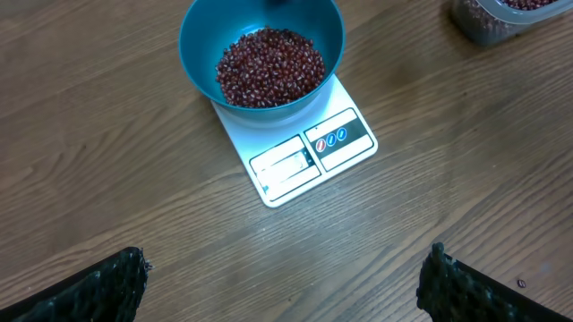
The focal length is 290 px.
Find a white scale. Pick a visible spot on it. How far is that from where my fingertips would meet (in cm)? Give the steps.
Where the fingertips would meet: pixel (284, 264), depth ≈ 9.5 cm
White scale: pixel (297, 148), depth ≈ 34.4 cm
Ahead = object depth - fingertip depth = 34.4 - 9.5 = 24.9 cm
Right of the fingertips ≈ 1.3 cm
Down from the fingertips ≈ -4.9 cm
Total distance = √(ahead² + right² + down²) = √(24.9² + 1.3² + (-4.9)²) = 25.4 cm
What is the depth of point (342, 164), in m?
0.343
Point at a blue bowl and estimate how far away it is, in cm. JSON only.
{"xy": [219, 21], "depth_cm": 33.6}
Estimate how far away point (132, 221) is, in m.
0.348
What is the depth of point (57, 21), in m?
0.438
